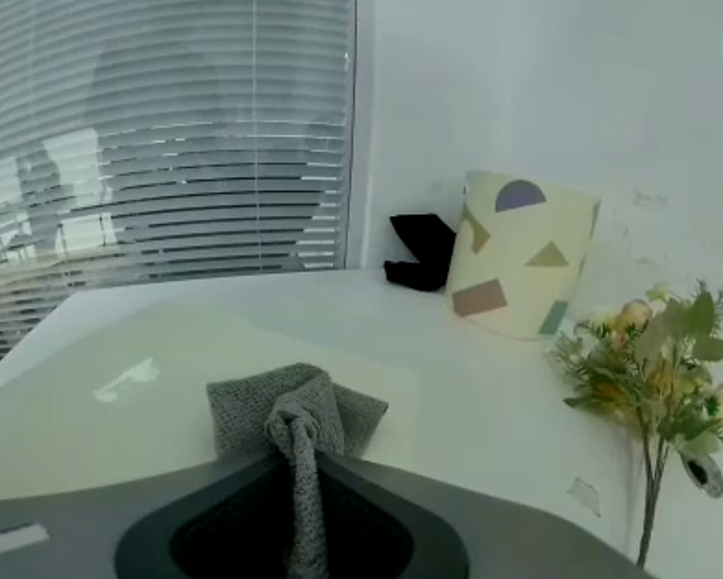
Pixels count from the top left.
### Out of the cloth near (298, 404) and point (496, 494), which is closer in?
the cloth near (298, 404)

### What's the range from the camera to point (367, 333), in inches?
approx. 12.4 in

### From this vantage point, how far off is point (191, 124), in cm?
approx. 35.7 cm

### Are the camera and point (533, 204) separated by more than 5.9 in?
yes

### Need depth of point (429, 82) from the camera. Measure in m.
approx. 0.417 m

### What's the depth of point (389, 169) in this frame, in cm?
approx. 45.7 cm

